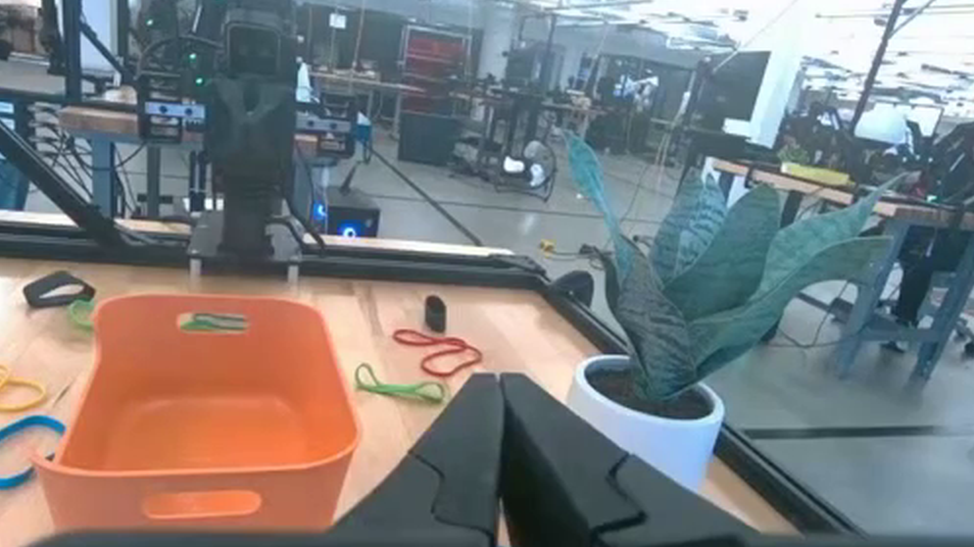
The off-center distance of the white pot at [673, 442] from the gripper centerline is 13.6cm to the right.
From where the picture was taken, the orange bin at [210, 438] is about 41.7cm away.
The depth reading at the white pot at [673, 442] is 38.5cm.
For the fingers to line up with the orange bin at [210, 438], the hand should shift 15.4cm to the left.
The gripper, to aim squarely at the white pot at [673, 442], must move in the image down.
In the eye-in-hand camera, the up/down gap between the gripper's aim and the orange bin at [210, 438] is 16.8cm down.
